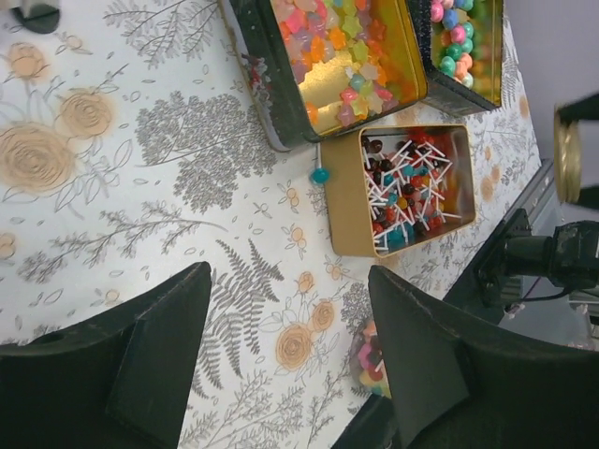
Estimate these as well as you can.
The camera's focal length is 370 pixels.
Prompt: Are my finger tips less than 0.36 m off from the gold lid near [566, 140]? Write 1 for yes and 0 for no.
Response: 1

